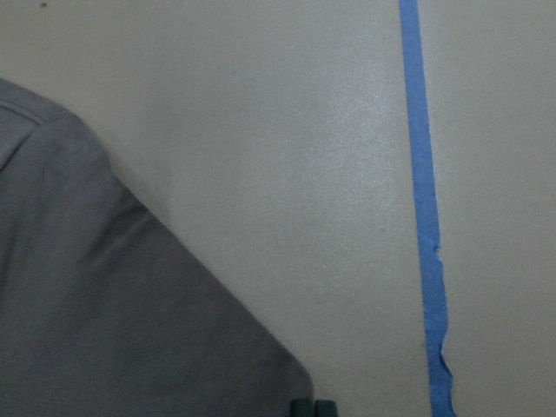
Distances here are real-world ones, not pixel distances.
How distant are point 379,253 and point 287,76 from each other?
0.348 ft

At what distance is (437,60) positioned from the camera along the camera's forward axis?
0.214 m

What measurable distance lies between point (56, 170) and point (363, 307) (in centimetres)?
16.5

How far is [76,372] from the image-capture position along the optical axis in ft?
0.559

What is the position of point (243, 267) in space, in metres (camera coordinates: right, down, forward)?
(-0.016, 0.027, 0.182)

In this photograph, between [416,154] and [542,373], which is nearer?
[542,373]

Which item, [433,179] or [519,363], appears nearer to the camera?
[519,363]

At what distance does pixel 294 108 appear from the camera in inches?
8.23

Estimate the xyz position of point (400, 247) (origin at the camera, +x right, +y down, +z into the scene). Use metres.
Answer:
(0.055, 0.018, 0.181)

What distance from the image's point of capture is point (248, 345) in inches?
6.71

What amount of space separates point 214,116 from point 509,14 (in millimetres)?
173

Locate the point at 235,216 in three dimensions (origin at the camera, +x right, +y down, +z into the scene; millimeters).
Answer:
(-21, 5, 191)

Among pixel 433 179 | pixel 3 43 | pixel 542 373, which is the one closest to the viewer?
pixel 542 373

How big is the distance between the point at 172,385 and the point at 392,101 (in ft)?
0.556

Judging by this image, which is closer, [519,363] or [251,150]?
[519,363]

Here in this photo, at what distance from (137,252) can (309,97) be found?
0.380ft

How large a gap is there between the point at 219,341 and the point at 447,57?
0.185m

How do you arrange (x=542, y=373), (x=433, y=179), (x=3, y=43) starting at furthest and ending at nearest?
(x=3, y=43), (x=433, y=179), (x=542, y=373)

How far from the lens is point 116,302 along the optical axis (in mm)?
179

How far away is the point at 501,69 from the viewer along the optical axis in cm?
21.0

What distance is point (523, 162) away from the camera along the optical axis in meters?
0.192

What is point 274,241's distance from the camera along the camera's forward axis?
0.185 meters

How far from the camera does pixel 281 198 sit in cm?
19.2
